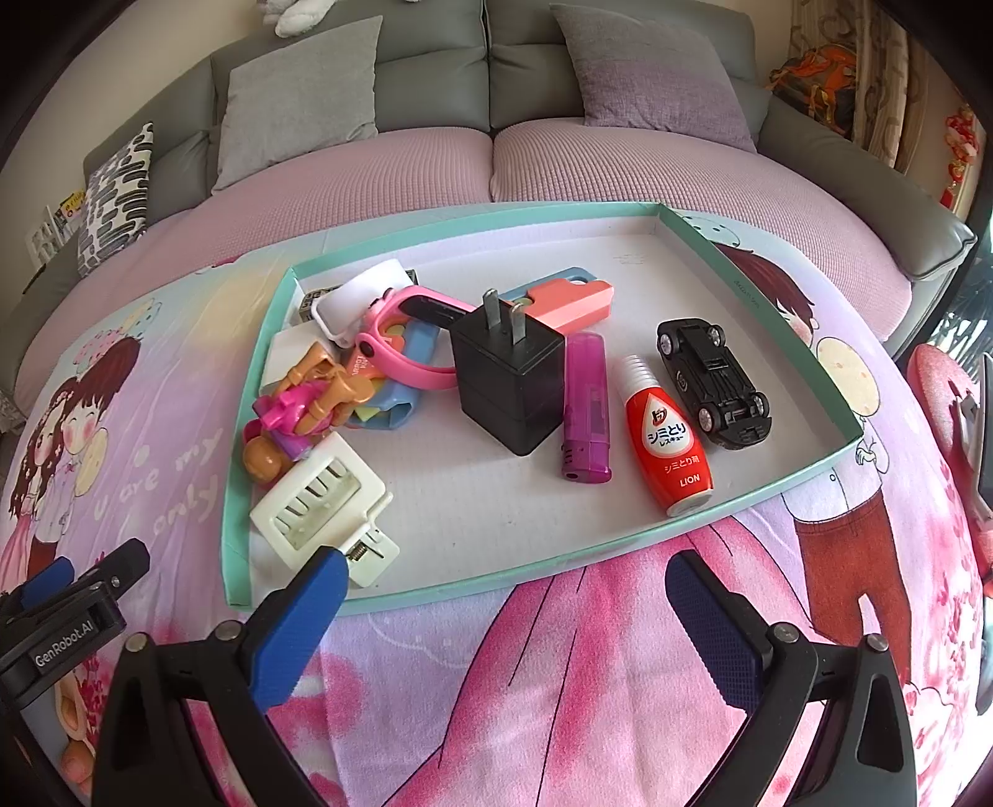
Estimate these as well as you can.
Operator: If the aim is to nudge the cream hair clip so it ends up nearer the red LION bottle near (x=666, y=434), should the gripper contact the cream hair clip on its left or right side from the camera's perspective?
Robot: left
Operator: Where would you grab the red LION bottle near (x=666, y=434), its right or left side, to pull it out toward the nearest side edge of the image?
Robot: right
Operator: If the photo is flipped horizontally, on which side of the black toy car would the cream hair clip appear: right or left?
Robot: right
